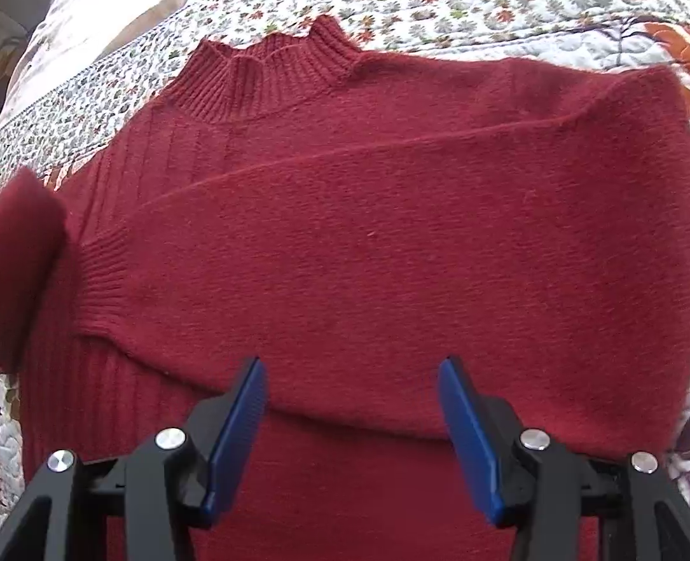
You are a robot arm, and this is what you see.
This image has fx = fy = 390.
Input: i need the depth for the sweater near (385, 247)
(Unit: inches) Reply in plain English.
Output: The sweater near (385, 247) has a depth from the camera of 7 inches.
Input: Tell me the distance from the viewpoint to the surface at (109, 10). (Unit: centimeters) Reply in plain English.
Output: From the lens, the surface at (109, 10) is about 42 centimeters away.
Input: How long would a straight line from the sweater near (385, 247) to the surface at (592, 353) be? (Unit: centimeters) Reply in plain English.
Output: The straight-line distance between the sweater near (385, 247) and the surface at (592, 353) is 11 centimeters.
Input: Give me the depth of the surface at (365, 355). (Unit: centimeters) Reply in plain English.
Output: In camera coordinates, the surface at (365, 355) has a depth of 18 centimeters.
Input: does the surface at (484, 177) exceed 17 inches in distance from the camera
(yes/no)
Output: no
